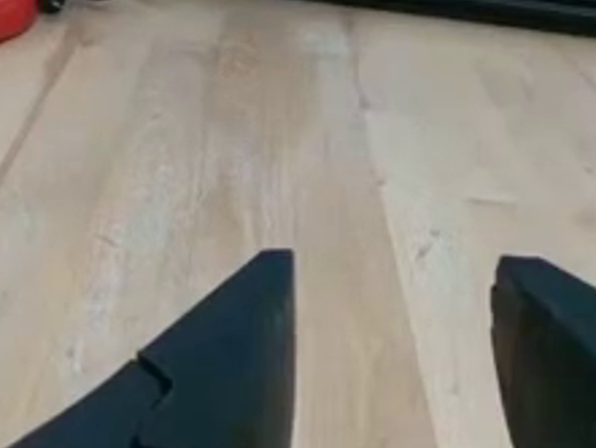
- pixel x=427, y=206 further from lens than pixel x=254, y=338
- Yes.
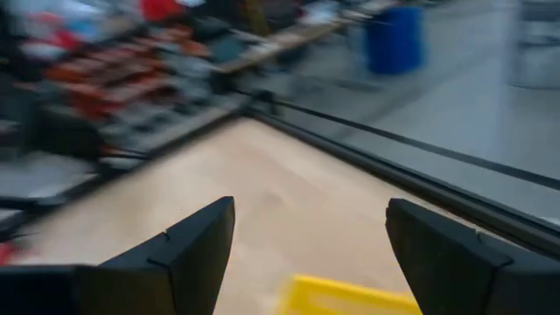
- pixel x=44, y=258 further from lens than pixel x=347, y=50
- No.
